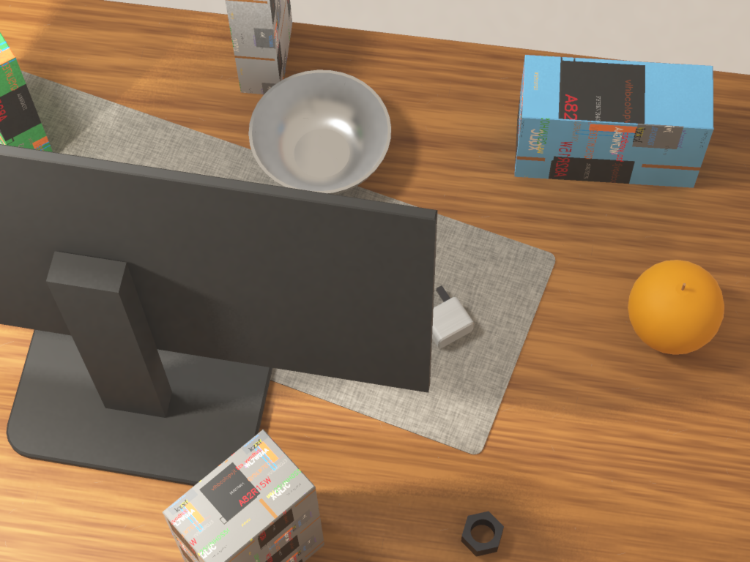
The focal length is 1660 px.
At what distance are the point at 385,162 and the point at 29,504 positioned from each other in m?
0.458

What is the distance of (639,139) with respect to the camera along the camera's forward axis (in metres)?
1.494

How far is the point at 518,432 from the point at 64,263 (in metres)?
0.453

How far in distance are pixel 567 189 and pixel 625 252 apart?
0.271 ft

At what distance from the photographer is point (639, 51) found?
240.2 cm

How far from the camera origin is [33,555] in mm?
1431

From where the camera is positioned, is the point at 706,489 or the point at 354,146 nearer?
the point at 706,489

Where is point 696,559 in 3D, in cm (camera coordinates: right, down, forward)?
(27.4, 23.8, 142.0)

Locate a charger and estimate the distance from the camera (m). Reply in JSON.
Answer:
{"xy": [450, 320], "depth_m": 1.492}

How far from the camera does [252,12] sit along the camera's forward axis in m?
1.489

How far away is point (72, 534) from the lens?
1438mm

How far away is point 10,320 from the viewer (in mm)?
1392

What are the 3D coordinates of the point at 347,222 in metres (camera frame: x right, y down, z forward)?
(-0.018, -0.039, 1.110)

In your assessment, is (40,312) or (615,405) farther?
(615,405)

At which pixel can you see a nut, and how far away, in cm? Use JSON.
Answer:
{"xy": [485, 521], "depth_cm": 142.5}

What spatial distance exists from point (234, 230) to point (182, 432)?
1.183ft

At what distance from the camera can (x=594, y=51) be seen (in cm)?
240.4

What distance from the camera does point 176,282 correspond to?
125.6 centimetres

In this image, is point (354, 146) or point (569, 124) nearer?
point (569, 124)
